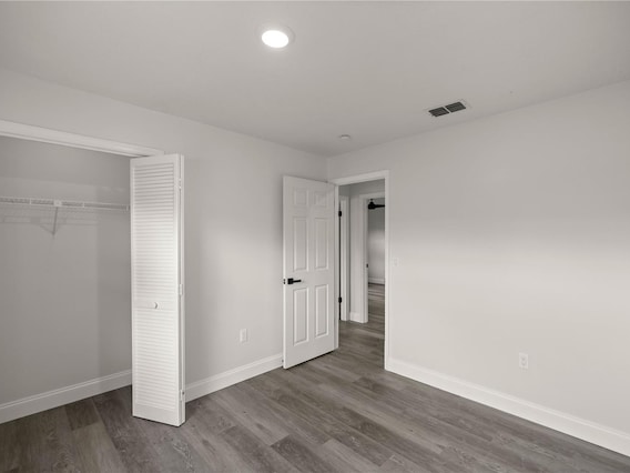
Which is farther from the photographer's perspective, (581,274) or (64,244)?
(64,244)

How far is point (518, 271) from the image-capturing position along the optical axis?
102 inches

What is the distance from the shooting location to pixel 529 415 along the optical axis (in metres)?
2.50

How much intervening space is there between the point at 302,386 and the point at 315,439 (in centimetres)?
83

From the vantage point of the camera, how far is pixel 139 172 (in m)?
2.63

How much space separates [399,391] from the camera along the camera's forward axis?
9.94 feet

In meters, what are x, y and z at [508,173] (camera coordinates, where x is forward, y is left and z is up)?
(2.67, -1.70, 0.55)

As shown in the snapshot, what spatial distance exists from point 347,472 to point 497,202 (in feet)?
7.96

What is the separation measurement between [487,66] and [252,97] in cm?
166

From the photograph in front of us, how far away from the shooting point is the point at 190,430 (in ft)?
8.01

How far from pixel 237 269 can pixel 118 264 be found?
1.22 m

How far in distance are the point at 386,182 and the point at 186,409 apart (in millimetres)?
2996

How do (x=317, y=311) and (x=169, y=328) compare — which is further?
(x=317, y=311)

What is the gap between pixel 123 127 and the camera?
8.48 feet

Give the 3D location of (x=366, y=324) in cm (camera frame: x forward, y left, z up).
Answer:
(533, -90, -152)

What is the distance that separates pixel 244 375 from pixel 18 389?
1851 mm

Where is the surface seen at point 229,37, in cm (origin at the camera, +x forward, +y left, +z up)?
(171, 47, 109)

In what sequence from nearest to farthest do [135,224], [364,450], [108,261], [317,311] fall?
[364,450], [135,224], [108,261], [317,311]

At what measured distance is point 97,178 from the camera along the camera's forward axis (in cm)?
313

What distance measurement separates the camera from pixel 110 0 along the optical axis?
147cm

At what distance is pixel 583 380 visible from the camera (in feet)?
7.45

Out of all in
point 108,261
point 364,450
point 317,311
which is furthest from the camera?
point 317,311
